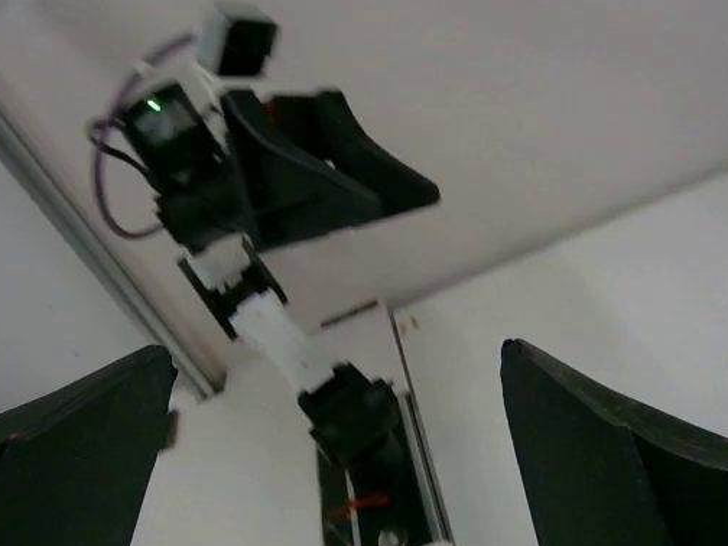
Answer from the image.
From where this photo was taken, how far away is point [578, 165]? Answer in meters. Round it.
0.77

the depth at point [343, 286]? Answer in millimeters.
844

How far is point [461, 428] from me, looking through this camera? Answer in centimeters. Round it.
61

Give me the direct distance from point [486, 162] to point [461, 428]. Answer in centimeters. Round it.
35

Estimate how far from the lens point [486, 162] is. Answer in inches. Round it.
30

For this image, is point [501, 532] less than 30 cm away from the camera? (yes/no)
No.

